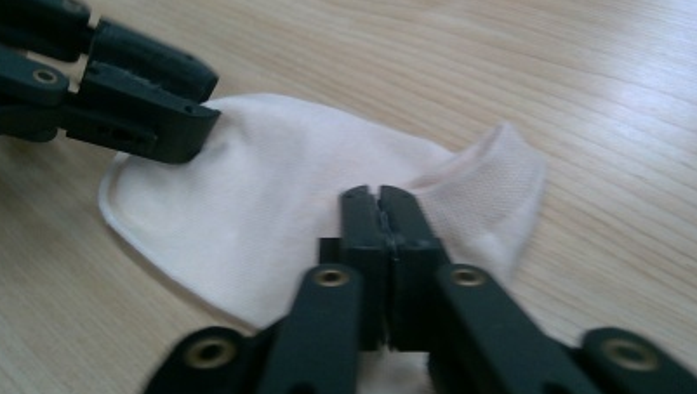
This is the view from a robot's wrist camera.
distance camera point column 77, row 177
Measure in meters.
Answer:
0.141m
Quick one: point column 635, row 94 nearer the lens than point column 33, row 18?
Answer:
no
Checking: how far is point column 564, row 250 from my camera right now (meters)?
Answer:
0.115m
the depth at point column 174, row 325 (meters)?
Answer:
0.110m
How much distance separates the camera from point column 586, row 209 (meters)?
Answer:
0.122m
